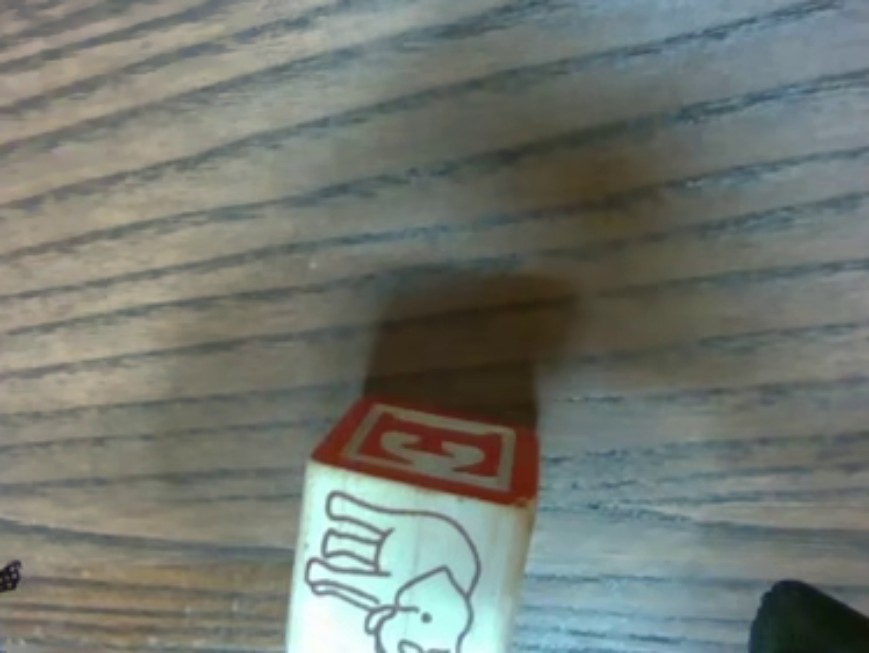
the cube @ column 419, row 477 observed depth: 4 in
